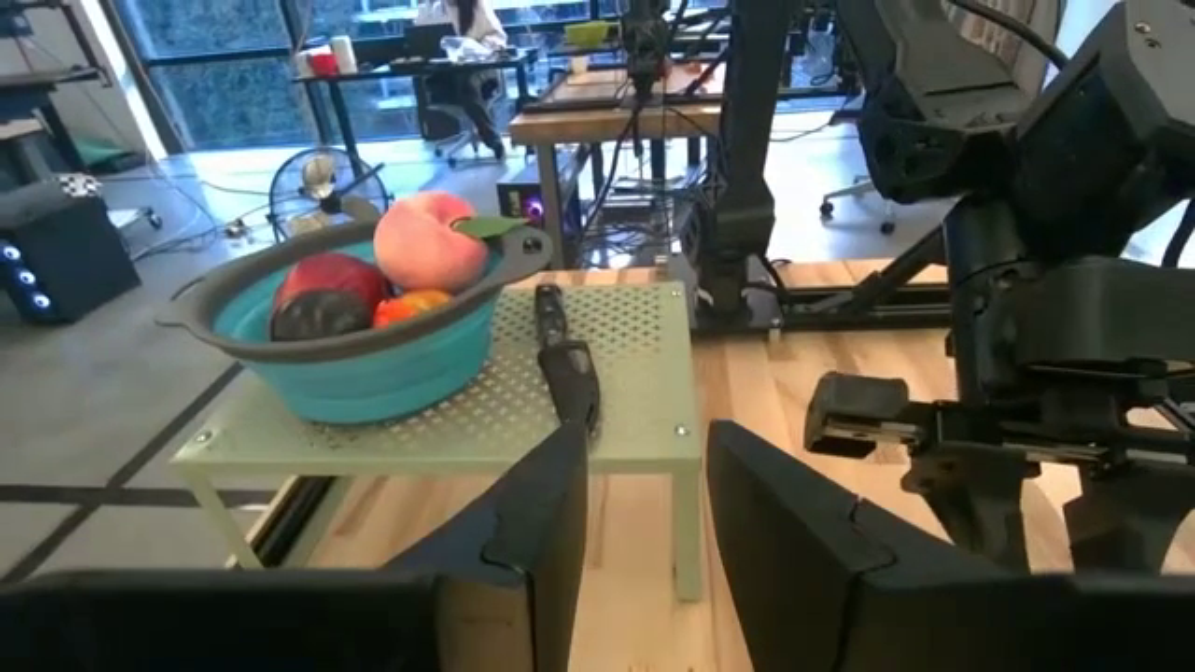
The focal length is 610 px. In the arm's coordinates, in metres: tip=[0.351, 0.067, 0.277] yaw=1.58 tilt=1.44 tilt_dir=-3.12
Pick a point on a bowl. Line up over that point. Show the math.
Bowl: at (383, 379)
Going straight down, the gripper lands: below the picture
Offset right in the picture ≈ -0.143 m
Offset up in the picture ≈ 0.199 m
Picture right, in the arm's axes = (cos(yaw), sin(yaw)) = (cos(1.58), sin(1.58)) = (-0.009, 1.000)
Picture up, in the arm's axes = (-sin(yaw), cos(yaw)) = (-1.000, -0.009)
Move = offset right × picture right + offset up × picture up = -0.143 × (-0.009, 1.000) + 0.199 × (-1.000, -0.009) = (-0.198, -0.145) m
New position = tip + move = (0.351, 0.067) + (-0.198, -0.145) = (0.153, -0.078) m
Length of the move = √((-0.198)² + (-0.145)²) = 0.245 m
Already lined up (within 0.02 m)? 0.245 ≥ 0.02, so no
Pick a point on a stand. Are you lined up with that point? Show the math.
Stand: at (467, 404)
Going straight down, the gripper lands: below the picture
Offset right in the picture ≈ -0.111 m
Offset up in the picture ≈ 0.231 m
Picture right, in the arm's axes = (cos(yaw), sin(yaw)) = (cos(1.58), sin(1.58)) = (-0.009, 1.000)
Picture up, in the arm's axes = (-sin(yaw), cos(yaw)) = (-1.000, -0.009)
Move = offset right × picture right + offset up × picture up = -0.111 × (-0.009, 1.000) + 0.231 × (-1.000, -0.009) = (-0.230, -0.113) m
New position = tip + move = (0.351, 0.067) + (-0.230, -0.113) = (0.121, -0.046) m
Length of the move = √((-0.230)² + (-0.113)²) = 0.256 m
Lined up (within 0.02 m)? 0.256 ≥ 0.02, so no
